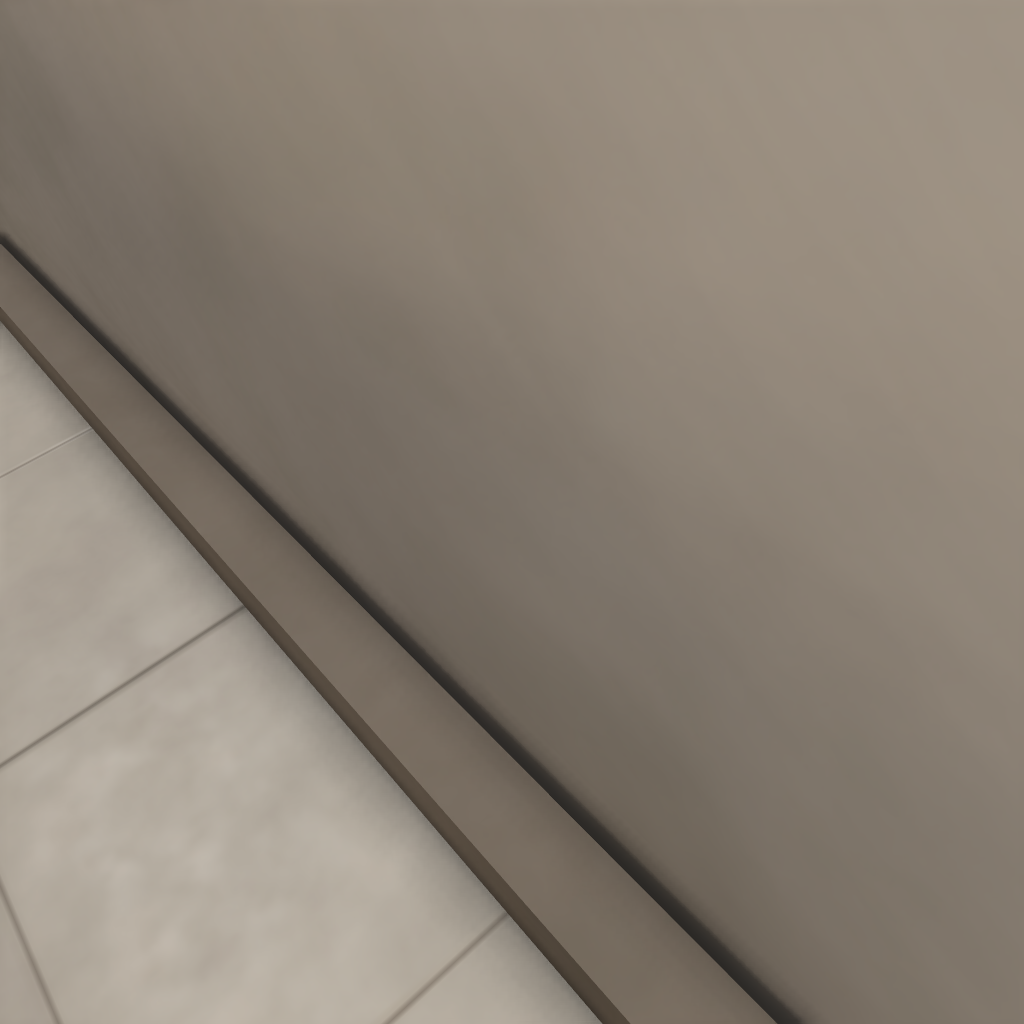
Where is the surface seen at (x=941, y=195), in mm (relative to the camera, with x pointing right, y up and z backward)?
(85, 63, -181)

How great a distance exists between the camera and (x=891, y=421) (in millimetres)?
223

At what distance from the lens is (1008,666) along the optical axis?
23.7 cm

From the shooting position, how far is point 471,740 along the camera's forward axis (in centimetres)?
66.1

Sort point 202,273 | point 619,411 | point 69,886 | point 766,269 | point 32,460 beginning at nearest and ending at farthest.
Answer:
point 766,269 < point 619,411 < point 202,273 < point 69,886 < point 32,460

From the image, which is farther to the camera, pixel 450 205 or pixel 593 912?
pixel 593 912

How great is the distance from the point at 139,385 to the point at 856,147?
982 mm

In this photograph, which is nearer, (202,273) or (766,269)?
(766,269)

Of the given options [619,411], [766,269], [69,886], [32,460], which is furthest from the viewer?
[32,460]

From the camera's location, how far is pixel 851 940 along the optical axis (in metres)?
0.400

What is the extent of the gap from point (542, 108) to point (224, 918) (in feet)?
2.053

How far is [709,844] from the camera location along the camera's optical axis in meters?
0.470

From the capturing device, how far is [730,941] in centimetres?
52.7

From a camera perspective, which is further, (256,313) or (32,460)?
(32,460)

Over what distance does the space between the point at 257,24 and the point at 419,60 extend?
4.50 inches

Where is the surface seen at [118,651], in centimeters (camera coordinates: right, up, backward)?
(-37.3, -13.2, -86.9)

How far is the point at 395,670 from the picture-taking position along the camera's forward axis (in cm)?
71.3

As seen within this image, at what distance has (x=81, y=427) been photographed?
1.132 metres

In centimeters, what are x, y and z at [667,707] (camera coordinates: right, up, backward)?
(7.1, -8.9, -41.8)

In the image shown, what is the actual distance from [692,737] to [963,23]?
1.035 feet

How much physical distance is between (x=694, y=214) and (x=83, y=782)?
29.11 inches

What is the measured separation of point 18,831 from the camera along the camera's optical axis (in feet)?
2.453

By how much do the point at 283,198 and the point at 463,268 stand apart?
0.148 metres
